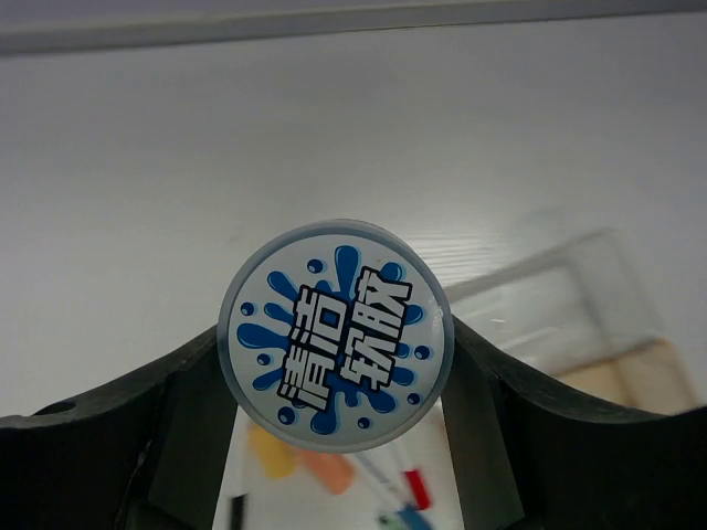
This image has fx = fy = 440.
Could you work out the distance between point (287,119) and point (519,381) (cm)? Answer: 35 centimeters
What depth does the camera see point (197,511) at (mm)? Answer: 101 millimeters
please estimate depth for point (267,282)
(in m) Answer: 0.12 meters
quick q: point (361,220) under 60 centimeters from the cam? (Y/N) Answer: Y
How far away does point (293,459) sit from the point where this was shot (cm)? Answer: 33 centimeters
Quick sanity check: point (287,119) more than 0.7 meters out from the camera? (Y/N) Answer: N
